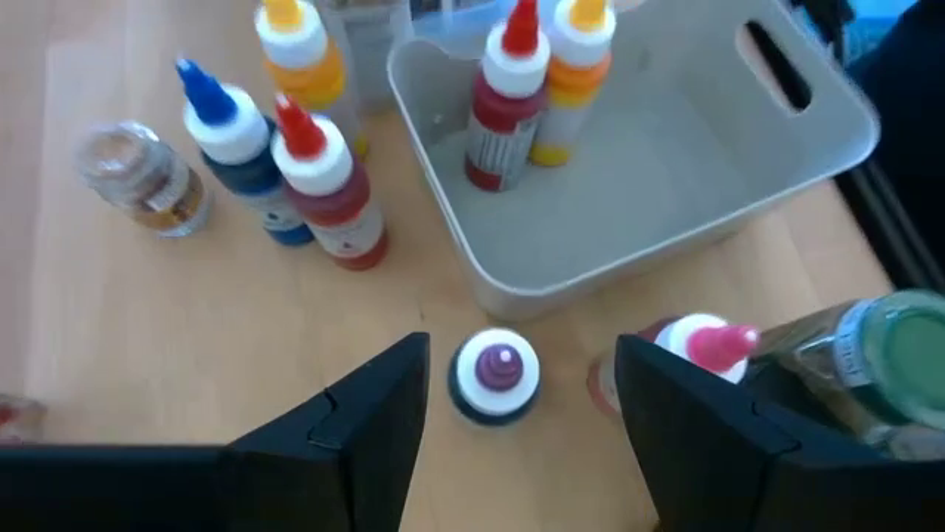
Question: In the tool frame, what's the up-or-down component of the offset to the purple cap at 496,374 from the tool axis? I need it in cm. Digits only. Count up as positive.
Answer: -2.6

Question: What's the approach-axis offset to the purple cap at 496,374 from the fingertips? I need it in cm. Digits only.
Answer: 3.3

